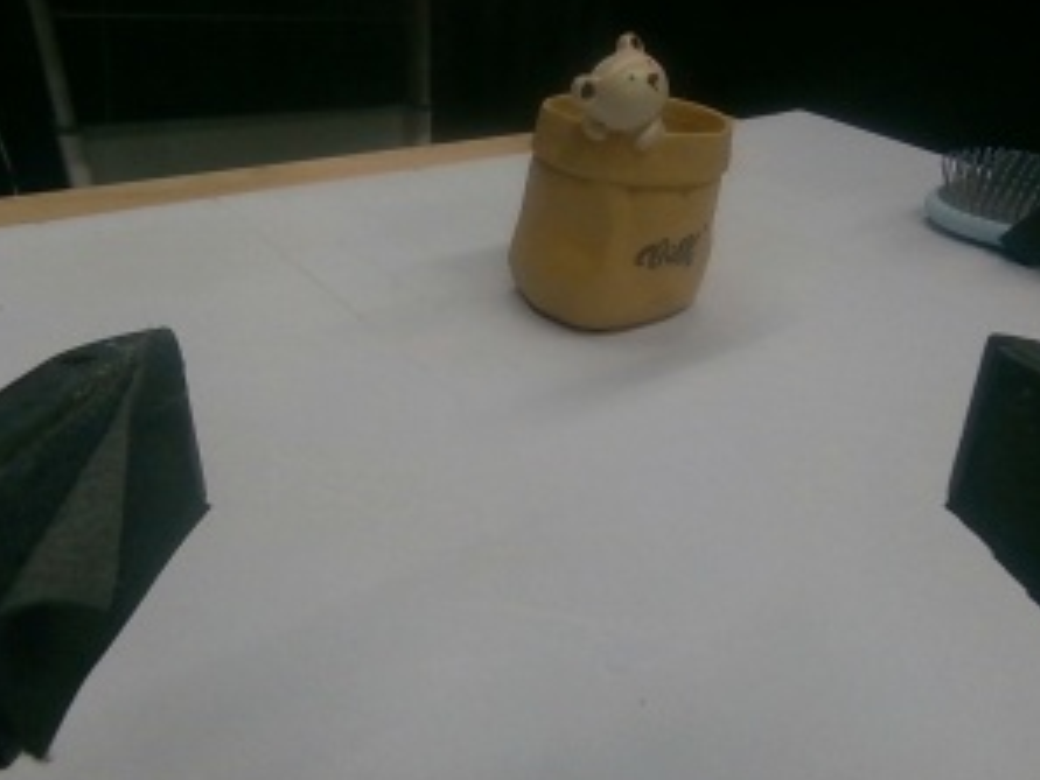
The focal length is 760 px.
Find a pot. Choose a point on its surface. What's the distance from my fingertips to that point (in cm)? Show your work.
Where the fingertips would meet: pixel (574, 374), depth ≈ 10.8 cm
Pot: pixel (621, 211), depth ≈ 27.7 cm
Forward = object depth - fingertip depth = 27.7 - 10.8 = 16.9 cm
Right of the fingertips ≈ 2.5 cm
Down from the fingertips ≈ -6.7 cm
Straight-line distance = √(forward² + right² + down²) = √(16.9² + 2.5² + (-6.7)²) = 18.4 cm
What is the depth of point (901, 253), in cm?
41.4
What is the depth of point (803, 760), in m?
0.157
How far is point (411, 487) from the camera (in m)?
0.217
